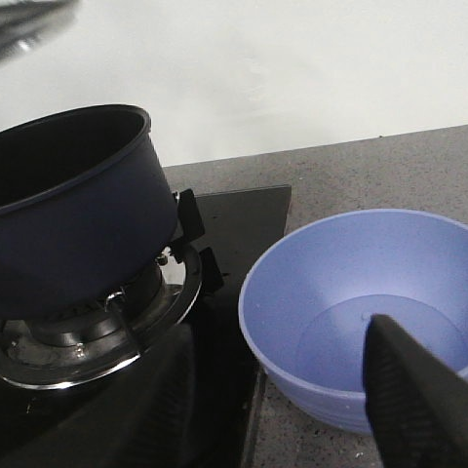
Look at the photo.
Should someone behind the camera, looking the same way, grab the pot at column 62, row 224 with their right or left hand if they want to reach across their body?
Answer: right
Should a person facing the camera turn left to look at the light blue bowl at column 393, row 283?
Answer: yes
Which way should the gripper drift, right or left, to bump into the pot at column 62, row 224?
Answer: left
If the camera rolled a full turn around its lens axis, which side of the image would the light blue bowl at column 393, row 283 be on, right or left?
Answer: right
